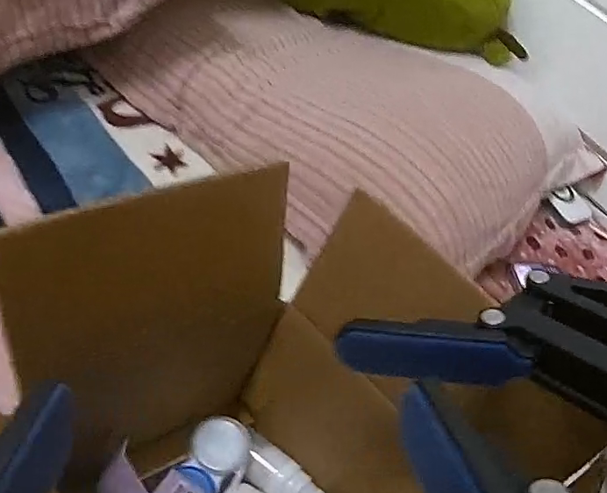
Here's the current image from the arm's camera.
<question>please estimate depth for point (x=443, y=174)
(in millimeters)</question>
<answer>Approximately 419 millimeters.</answer>
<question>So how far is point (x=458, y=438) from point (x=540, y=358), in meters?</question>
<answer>Around 0.057 meters, point to point.</answer>
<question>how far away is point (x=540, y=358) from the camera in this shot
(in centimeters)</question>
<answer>The camera is 14.1 centimeters from point (x=540, y=358).</answer>
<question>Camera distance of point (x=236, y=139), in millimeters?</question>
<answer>Close to 453 millimeters.</answer>
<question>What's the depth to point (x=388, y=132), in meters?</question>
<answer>0.432 meters, roughly.</answer>
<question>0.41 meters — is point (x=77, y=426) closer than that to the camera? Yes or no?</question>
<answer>Yes.</answer>
